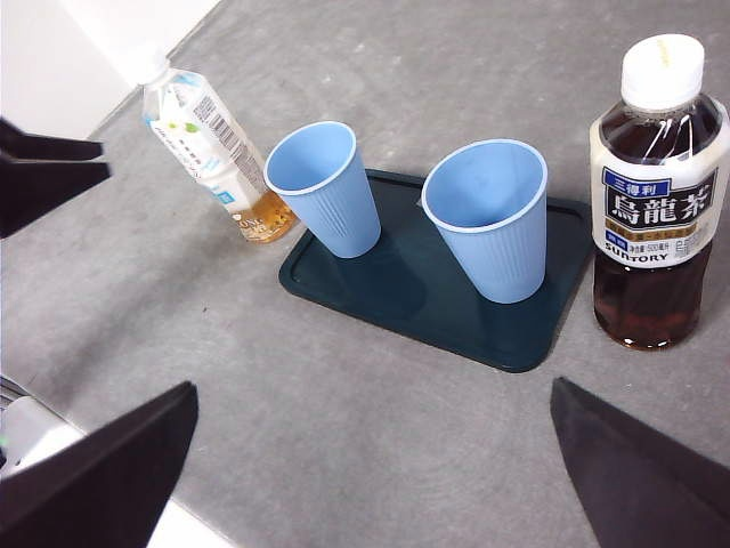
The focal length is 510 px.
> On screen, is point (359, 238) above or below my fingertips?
Above.
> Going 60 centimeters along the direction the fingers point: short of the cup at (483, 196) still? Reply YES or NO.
NO.
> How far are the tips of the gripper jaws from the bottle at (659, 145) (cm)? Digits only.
18.2
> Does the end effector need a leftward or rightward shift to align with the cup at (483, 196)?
right
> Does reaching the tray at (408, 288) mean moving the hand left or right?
right
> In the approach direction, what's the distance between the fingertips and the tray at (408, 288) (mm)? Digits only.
306
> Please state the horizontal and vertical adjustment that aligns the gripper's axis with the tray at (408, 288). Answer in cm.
3.0 to the right; 10.2 down
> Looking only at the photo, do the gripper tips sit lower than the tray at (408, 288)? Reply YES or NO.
YES.
